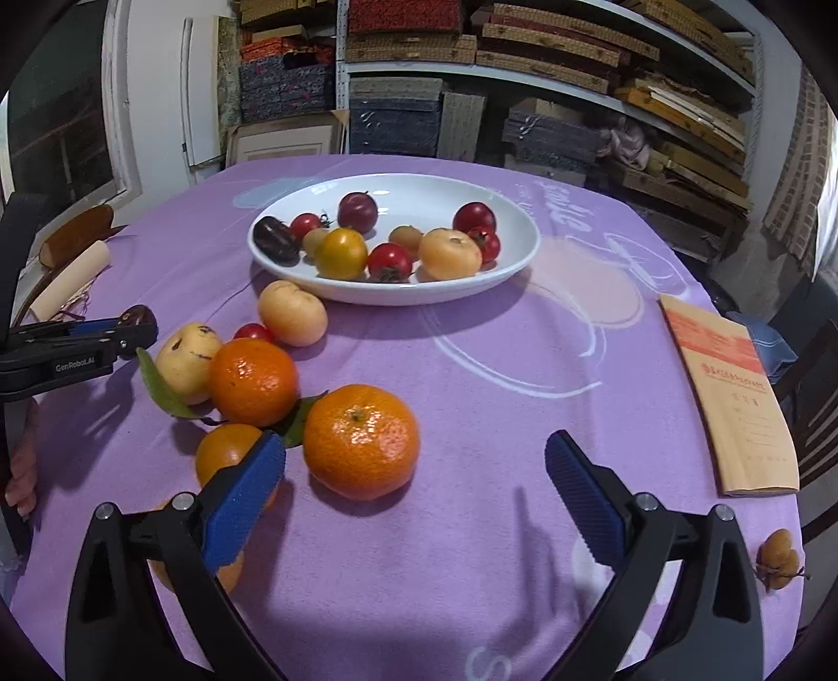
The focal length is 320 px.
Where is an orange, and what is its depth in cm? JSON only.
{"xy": [361, 439], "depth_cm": 10.9}
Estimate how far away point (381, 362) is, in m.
0.19
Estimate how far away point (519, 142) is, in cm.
105.1
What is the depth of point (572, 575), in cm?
10.1
